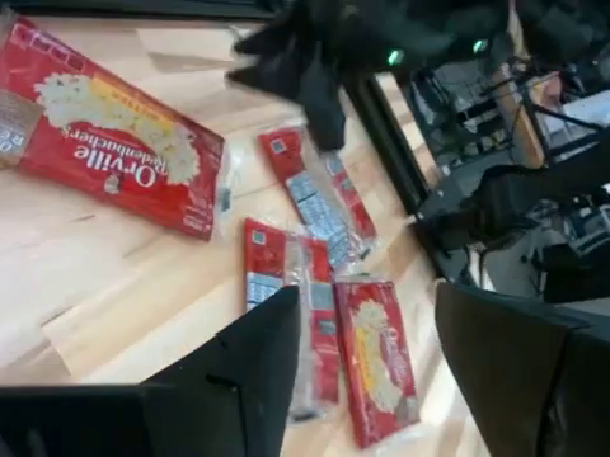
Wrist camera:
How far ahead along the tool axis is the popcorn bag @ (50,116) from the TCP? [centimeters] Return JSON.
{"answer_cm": 19.8}

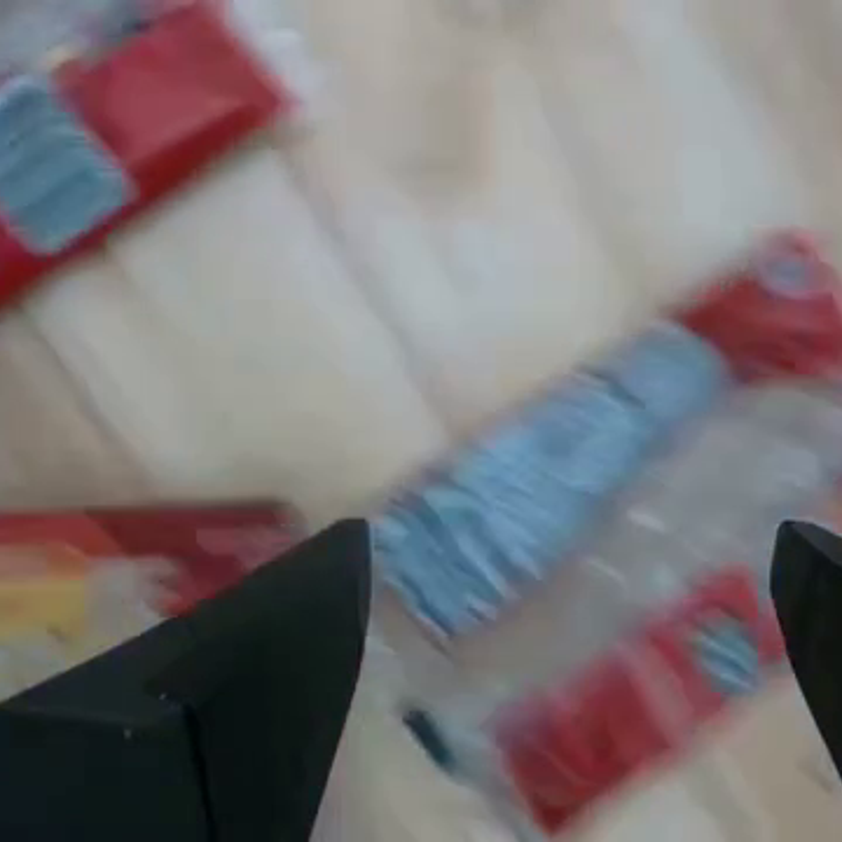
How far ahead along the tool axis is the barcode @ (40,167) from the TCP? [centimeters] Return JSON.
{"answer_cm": 10.6}

